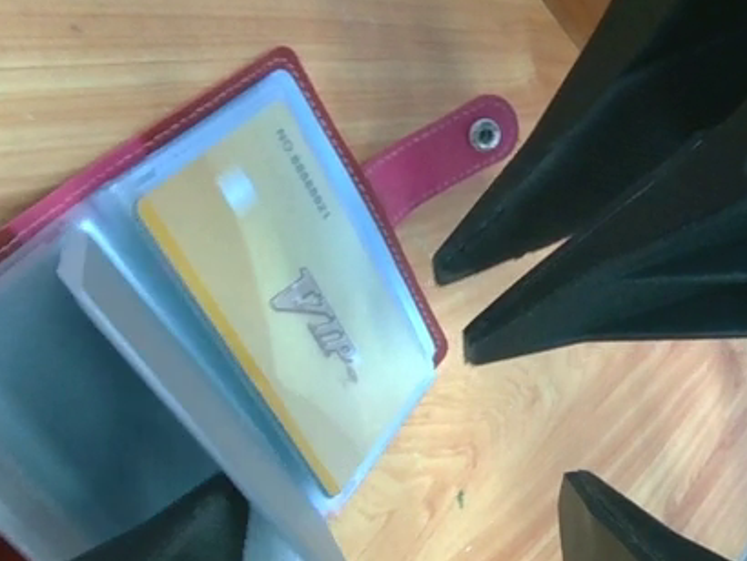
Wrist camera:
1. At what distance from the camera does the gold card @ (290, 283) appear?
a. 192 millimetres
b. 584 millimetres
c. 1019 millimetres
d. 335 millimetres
a
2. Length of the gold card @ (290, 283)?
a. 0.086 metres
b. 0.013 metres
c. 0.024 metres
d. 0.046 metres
a
